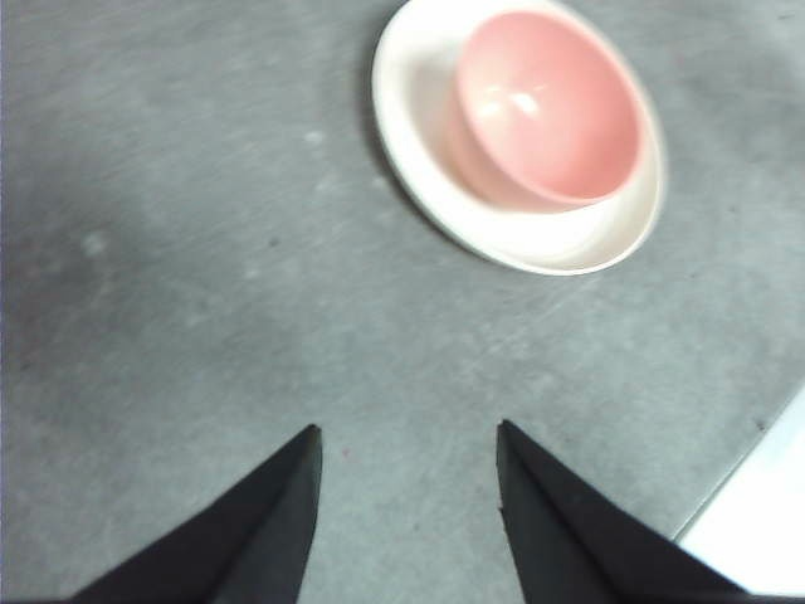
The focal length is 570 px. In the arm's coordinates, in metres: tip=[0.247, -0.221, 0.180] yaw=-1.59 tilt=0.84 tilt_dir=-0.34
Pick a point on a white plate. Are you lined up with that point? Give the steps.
White plate: at (574, 242)
Going straight down, the gripper lands at: (300, 504)
Error right in the image ≈ 0.156 m
Error up in the image ≈ 0.159 m
Image right, in the arm's axes = (cos(yaw), sin(yaw)) = (cos(-1.59), sin(-1.59)) = (-0.019, -1.000)
Image up, in the arm's axes = (-sin(yaw), cos(yaw)) = (1.000, -0.019)
Move = error right × image right + error up × image up = 0.156 × (-0.019, -1.000) + 0.159 × (1.000, -0.019) = (0.156, -0.159) m
Target = tip + move = (0.247, -0.221) + (0.156, -0.159) = (0.403, -0.380) m
Length of the move = √(0.156² + (-0.159)²) = 0.223 m
Lined up (within 0.02 m)? 0.223 ≥ 0.02, so no
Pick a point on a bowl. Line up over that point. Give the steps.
Bowl: at (546, 128)
Going straight down, the gripper lands at: (300, 504)
Error right in the image ≈ 0.139 m
Error up in the image ≈ 0.237 m
Image right, in the arm's axes = (cos(yaw), sin(yaw)) = (cos(-1.59), sin(-1.59)) = (-0.019, -1.000)
Image up, in the arm's axes = (-sin(yaw), cos(yaw)) = (1.000, -0.019)
Move = error right × image right + error up × image up = 0.139 × (-0.019, -1.000) + 0.237 × (1.000, -0.019) = (0.234, -0.144) m
Target = tip + move = (0.247, -0.221) + (0.234, -0.144) = (0.481, -0.365) m
Length of the move = √(0.234² + (-0.144)²) = 0.275 m
Lined up already (within 0.02 m)? 0.275 ≥ 0.02, so no
